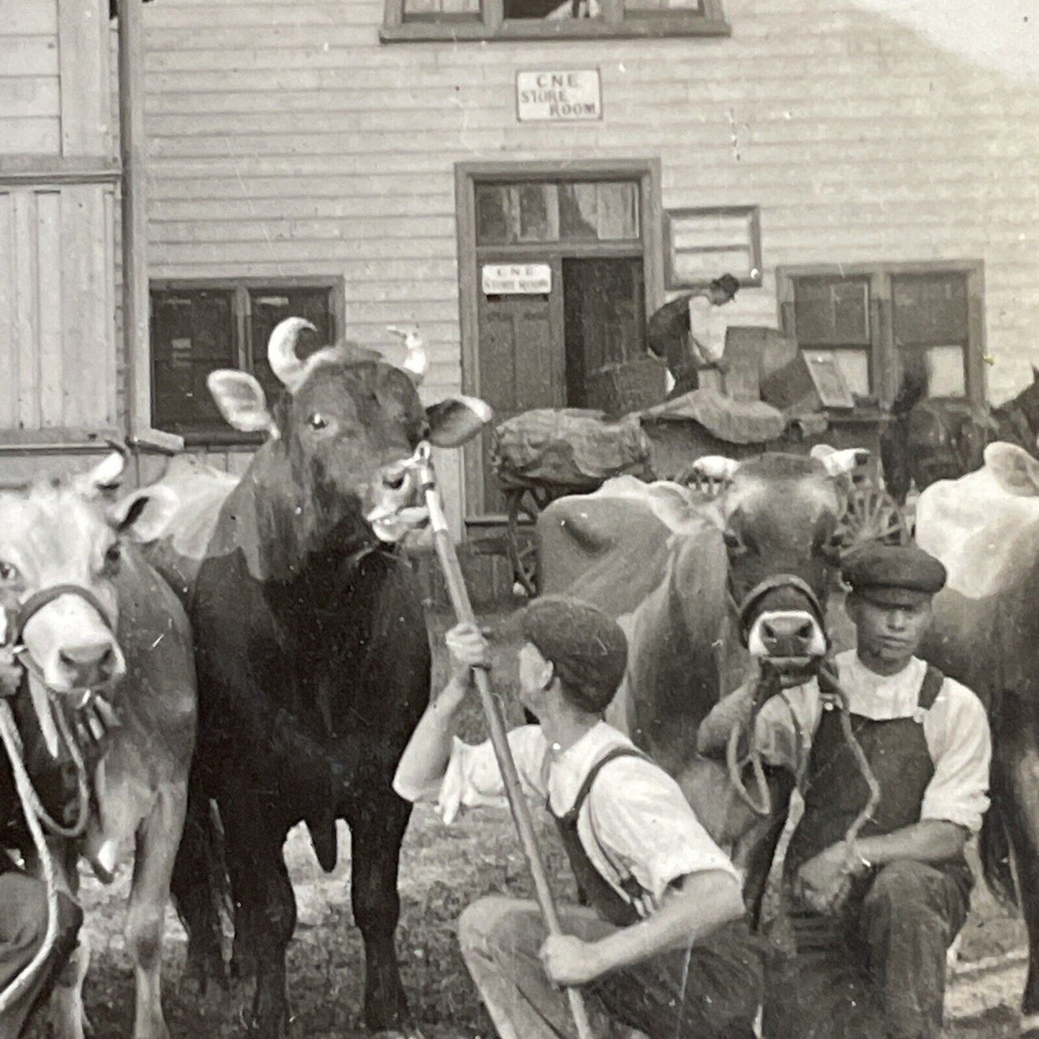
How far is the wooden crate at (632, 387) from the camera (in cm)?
393.6
